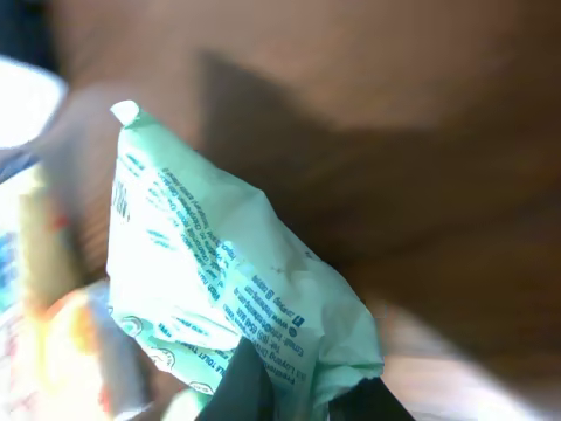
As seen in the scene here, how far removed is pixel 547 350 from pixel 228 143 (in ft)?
0.398

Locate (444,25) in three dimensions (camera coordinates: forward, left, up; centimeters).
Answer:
(9.6, -4.2, 4.8)

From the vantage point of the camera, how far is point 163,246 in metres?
0.094

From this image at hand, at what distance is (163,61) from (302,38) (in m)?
0.083

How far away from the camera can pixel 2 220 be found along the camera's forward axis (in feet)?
0.699

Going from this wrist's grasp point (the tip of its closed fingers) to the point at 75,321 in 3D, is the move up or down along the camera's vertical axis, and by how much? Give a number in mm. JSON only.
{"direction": "down", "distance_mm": 23}

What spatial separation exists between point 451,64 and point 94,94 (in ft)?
0.677

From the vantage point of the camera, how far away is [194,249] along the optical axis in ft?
0.290

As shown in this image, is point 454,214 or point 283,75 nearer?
point 454,214

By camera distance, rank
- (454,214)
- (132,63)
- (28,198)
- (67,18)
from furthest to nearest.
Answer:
(67,18) → (28,198) → (132,63) → (454,214)

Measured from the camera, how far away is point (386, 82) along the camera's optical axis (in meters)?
0.107

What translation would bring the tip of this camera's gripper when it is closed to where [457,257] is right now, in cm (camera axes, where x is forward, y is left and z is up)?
(0.2, -4.4, 2.2)

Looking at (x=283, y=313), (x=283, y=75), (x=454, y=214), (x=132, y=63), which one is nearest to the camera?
(x=283, y=313)

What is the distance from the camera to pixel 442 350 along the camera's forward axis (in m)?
0.101

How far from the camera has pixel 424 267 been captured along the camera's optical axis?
103 mm

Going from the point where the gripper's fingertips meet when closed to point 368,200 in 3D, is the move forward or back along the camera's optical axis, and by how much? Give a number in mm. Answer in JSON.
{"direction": "forward", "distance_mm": 18}

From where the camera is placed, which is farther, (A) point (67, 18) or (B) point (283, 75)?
(A) point (67, 18)

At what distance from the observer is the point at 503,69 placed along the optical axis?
88 millimetres

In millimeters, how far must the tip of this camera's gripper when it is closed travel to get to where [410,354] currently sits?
38

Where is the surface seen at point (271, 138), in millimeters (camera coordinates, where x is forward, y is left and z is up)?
(137, 3, 26)

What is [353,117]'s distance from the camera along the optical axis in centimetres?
11.5

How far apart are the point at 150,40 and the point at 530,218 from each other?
17.8cm

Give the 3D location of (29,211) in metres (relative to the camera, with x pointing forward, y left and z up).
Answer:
(0.220, 0.145, 0.000)

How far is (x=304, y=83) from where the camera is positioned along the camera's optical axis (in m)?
0.126

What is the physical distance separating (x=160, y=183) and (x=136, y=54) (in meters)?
0.133

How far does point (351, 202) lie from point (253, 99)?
0.184ft

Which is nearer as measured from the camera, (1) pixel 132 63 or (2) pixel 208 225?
(2) pixel 208 225
